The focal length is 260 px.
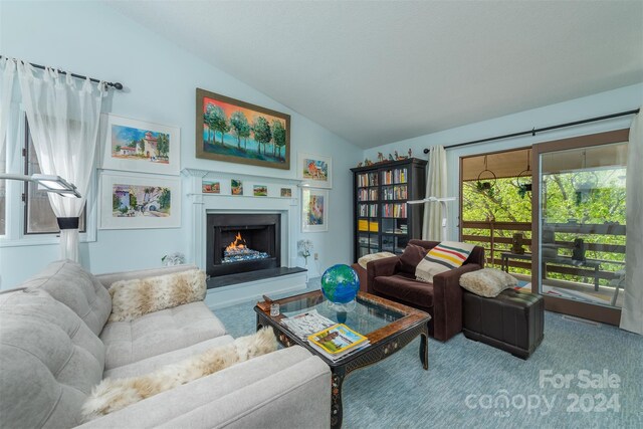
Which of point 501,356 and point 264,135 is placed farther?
point 264,135

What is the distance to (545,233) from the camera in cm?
311

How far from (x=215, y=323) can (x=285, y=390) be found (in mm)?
1124

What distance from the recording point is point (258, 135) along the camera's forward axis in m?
3.73

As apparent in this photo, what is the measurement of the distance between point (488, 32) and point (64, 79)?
387 cm

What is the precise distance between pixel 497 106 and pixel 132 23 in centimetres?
432

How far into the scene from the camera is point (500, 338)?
2119mm

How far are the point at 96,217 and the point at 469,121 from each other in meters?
4.66

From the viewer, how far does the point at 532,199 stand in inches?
124

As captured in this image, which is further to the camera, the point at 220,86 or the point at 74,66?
the point at 220,86

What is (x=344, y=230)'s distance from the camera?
192 inches

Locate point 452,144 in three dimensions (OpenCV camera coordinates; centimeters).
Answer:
(195, -104, 391)

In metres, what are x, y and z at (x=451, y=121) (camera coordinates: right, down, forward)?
(1.84, -1.32, 3.72)

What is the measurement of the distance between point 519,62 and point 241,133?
10.4ft

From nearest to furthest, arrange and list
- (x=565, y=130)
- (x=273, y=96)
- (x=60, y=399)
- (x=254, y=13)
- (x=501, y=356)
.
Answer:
1. (x=60, y=399)
2. (x=501, y=356)
3. (x=254, y=13)
4. (x=565, y=130)
5. (x=273, y=96)

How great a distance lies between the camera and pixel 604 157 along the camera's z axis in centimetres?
277

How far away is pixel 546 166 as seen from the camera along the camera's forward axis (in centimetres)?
309

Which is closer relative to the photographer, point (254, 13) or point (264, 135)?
point (254, 13)

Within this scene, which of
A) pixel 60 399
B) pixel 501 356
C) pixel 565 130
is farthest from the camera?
pixel 565 130

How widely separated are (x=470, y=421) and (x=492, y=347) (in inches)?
37.5

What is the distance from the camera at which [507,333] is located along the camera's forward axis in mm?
2076

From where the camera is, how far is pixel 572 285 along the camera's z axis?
297 cm

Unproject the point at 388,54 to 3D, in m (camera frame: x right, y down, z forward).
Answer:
(0.67, -1.61, 2.65)
